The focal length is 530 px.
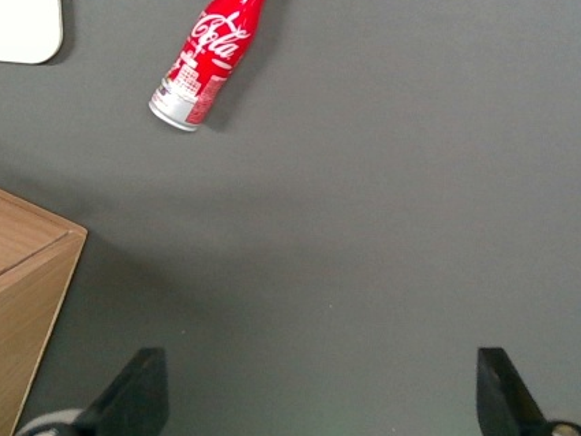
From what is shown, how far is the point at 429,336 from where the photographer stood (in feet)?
1.979

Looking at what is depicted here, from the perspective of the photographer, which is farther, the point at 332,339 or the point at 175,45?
the point at 332,339

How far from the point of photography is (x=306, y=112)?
542mm

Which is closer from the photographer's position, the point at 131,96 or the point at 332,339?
the point at 131,96

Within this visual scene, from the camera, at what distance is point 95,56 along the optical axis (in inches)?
21.91

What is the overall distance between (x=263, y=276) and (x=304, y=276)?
4.6cm

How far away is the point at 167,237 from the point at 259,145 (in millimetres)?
150

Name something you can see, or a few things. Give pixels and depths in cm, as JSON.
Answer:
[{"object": "coke bottle", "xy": [213, 41], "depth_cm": 48.2}]

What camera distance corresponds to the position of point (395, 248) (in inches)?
22.62

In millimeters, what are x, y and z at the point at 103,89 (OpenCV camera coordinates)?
(-195, -135, 566)

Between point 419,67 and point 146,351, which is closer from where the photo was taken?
point 146,351

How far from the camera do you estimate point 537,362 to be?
0.596 meters

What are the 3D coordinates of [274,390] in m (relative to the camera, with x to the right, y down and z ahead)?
(-0.018, 0.206, 0.654)

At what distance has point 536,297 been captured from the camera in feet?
1.868

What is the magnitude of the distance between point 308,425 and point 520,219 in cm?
35.7

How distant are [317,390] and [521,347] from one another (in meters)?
0.244

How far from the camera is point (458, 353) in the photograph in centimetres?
60.5

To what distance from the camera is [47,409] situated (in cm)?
70.7
